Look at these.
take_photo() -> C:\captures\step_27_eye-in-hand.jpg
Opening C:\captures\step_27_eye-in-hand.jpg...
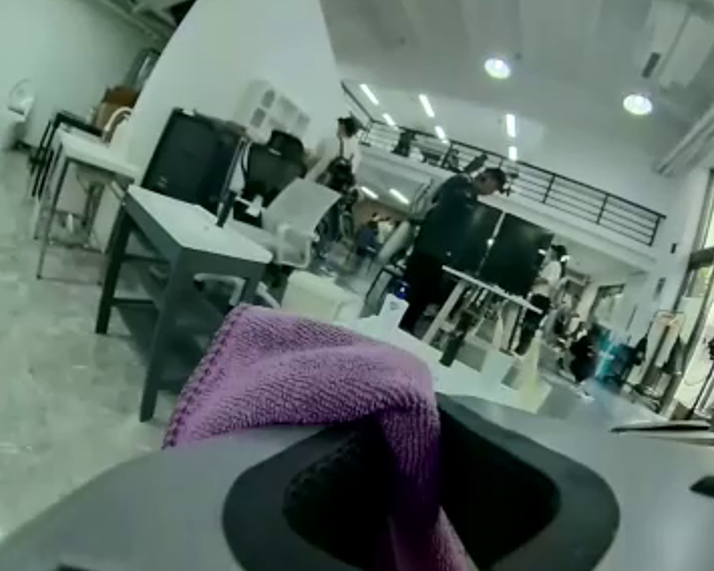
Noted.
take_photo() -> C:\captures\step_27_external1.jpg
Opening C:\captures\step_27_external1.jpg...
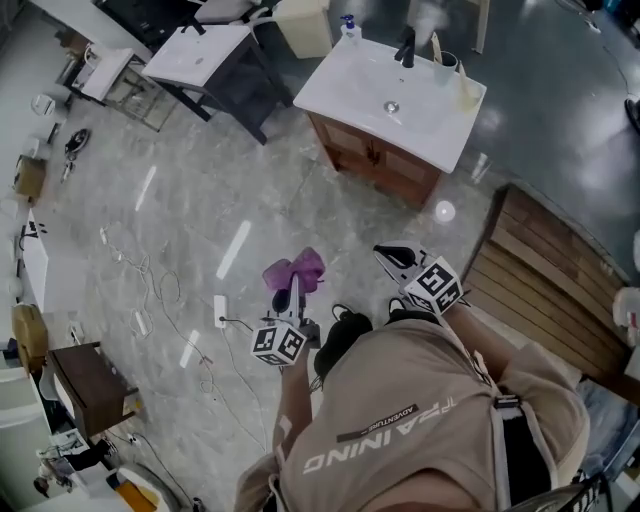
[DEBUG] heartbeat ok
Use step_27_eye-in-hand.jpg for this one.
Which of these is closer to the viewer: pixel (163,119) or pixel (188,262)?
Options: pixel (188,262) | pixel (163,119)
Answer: pixel (188,262)
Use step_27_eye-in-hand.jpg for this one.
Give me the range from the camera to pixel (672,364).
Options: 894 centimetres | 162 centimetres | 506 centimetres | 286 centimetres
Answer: 286 centimetres
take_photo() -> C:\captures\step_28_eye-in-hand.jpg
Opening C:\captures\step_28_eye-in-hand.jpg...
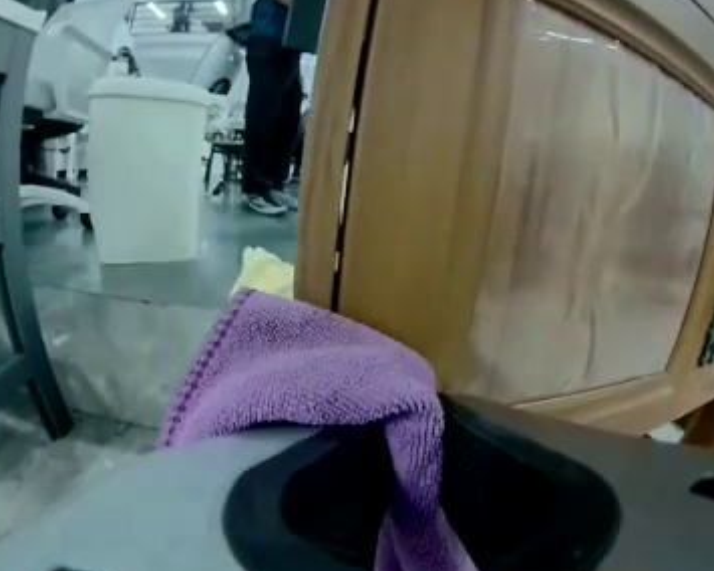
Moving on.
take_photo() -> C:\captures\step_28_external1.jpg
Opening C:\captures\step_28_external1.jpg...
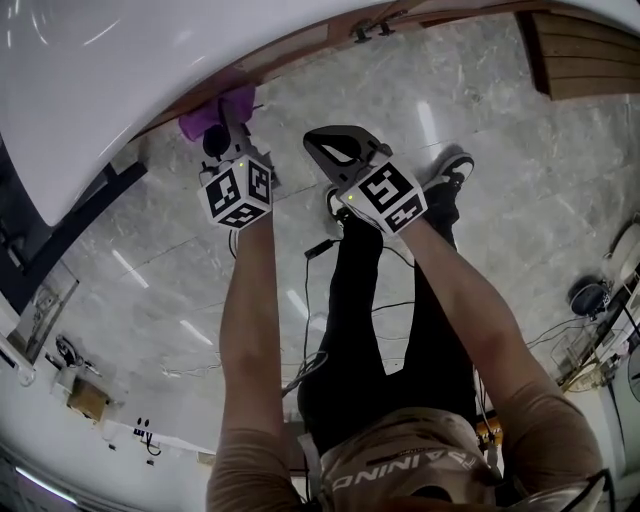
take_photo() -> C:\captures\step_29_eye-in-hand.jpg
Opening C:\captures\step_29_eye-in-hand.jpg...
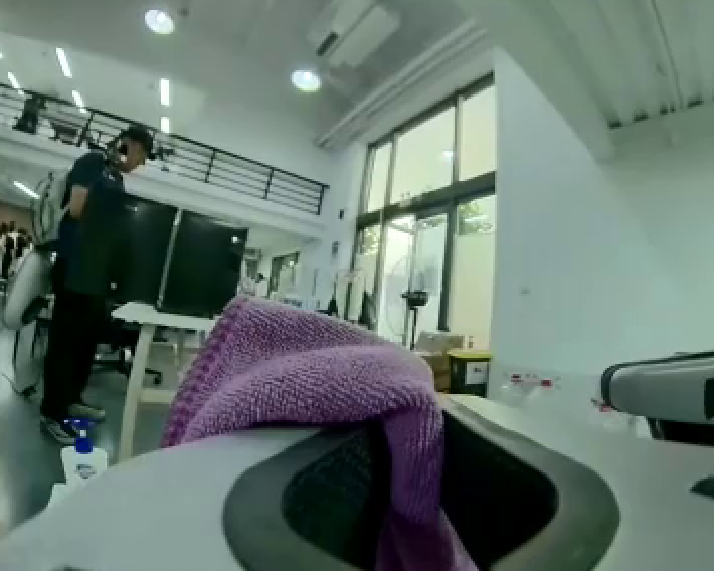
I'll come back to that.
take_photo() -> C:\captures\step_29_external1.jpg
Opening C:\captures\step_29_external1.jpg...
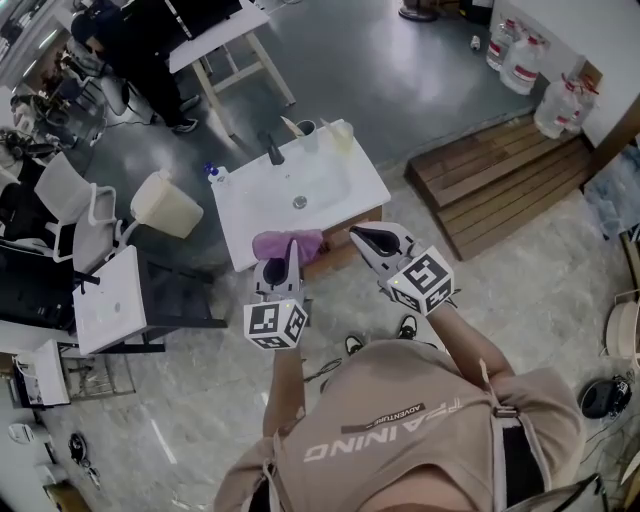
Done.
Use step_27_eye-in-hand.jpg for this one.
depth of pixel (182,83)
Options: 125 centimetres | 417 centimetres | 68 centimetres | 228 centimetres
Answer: 228 centimetres
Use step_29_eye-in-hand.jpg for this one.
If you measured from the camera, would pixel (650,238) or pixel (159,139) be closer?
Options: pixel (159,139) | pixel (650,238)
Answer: pixel (650,238)
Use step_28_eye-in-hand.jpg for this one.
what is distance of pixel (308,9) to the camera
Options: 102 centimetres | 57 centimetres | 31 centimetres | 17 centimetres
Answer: 102 centimetres
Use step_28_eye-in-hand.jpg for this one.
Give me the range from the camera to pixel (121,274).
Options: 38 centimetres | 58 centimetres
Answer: 58 centimetres
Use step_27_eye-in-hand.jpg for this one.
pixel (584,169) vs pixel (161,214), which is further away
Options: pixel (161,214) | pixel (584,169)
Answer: pixel (584,169)
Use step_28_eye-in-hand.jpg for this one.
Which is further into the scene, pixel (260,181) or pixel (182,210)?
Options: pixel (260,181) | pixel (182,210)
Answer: pixel (260,181)
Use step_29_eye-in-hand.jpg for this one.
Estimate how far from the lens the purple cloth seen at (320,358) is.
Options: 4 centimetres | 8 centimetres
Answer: 8 centimetres
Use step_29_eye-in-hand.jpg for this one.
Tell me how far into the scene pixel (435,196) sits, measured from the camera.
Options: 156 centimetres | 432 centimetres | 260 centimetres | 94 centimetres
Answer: 432 centimetres
